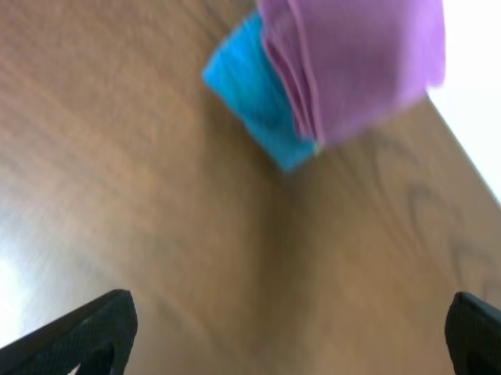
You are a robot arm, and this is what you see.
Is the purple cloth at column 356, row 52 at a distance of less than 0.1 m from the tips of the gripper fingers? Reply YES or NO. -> NO
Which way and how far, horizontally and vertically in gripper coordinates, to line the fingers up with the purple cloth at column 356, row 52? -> right by 0.047 m / up by 0.054 m
